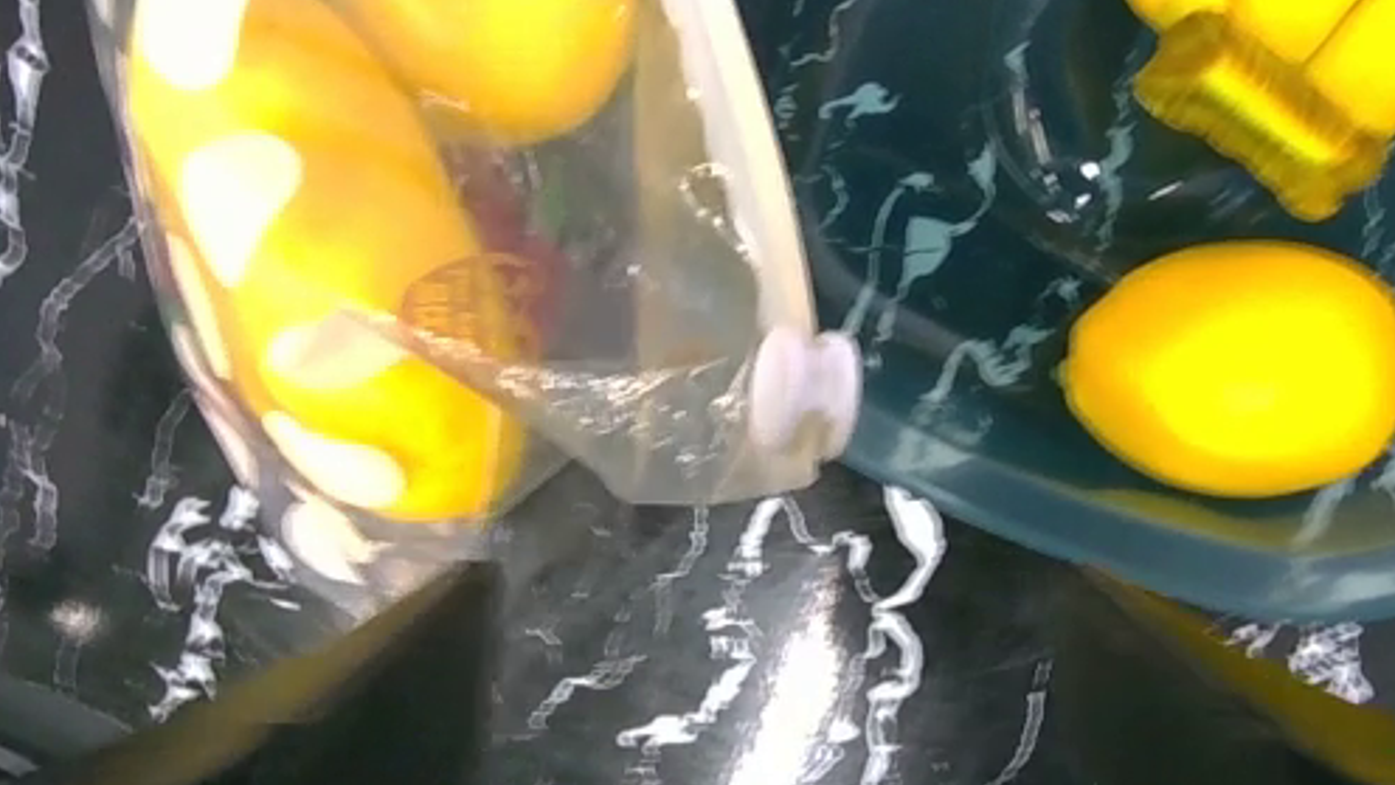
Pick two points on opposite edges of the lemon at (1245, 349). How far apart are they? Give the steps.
Actual size ≈ 6.7 cm
Opposite edges: (1245, 243), (1245, 499)
Size in pixels = 499 - 243 = 256 px
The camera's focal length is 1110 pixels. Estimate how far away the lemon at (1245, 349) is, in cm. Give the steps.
Distance = focal length * actual size / size in pixels = 1110 * 6.7 / 256 = 29.1 cm
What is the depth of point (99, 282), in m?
0.37
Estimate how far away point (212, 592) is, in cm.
37.2
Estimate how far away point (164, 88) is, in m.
0.20
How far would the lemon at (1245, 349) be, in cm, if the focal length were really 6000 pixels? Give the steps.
Distance = focal length * actual size / size in pixels = 6000 * 6.7 / 256 = 157.0 cm
